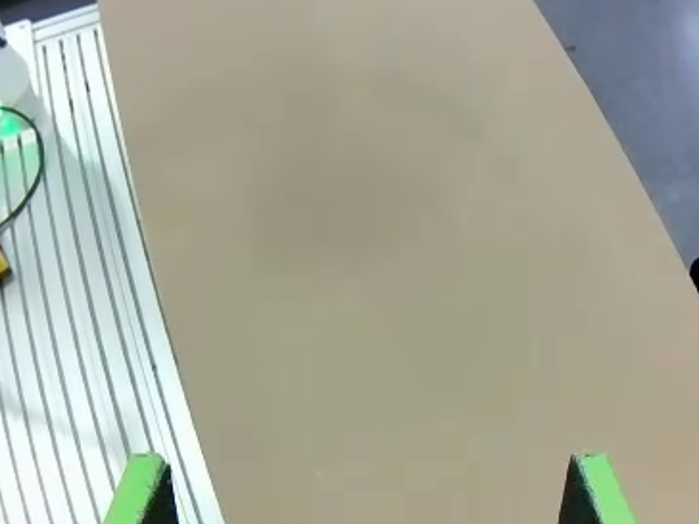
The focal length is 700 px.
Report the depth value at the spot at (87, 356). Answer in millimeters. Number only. 845
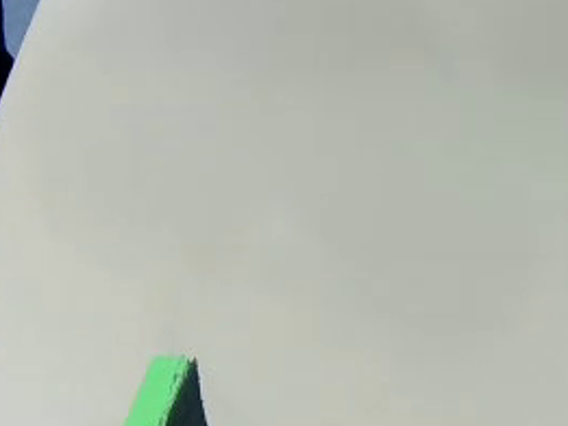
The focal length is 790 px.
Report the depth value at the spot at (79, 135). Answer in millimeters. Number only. 415
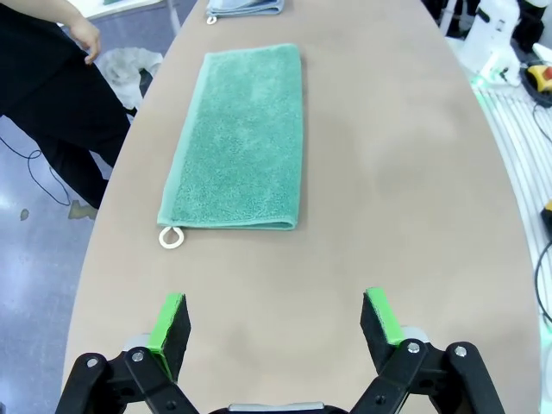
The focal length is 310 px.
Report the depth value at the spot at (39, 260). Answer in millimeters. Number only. 1314
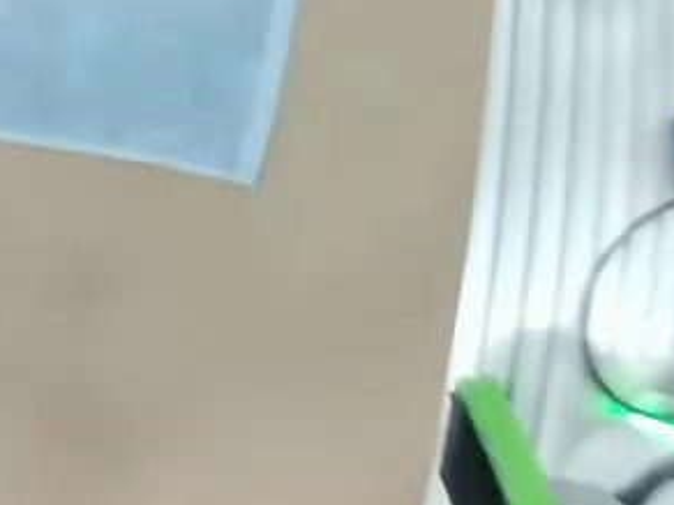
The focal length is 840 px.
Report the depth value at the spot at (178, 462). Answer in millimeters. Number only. 567
